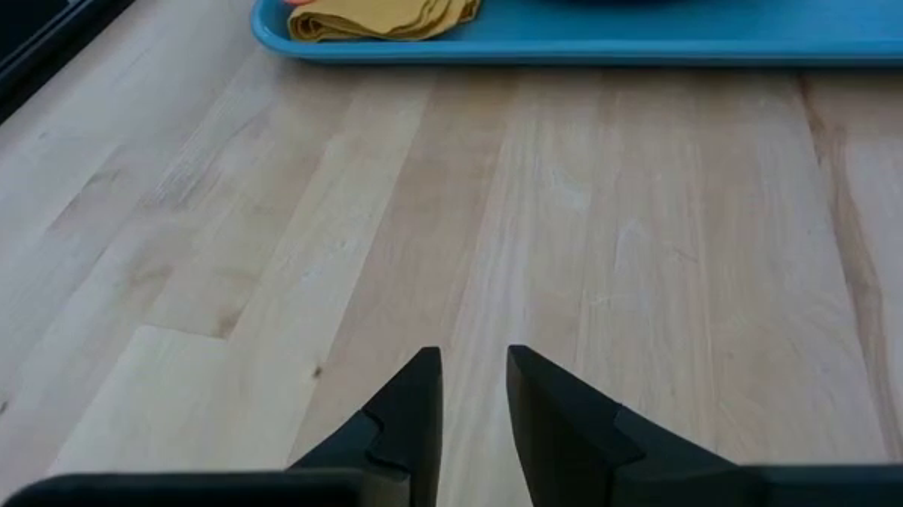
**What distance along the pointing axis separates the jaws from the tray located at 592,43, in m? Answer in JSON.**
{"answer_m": 0.182}

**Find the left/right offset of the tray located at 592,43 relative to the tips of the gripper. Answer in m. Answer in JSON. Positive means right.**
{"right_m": 0.077}

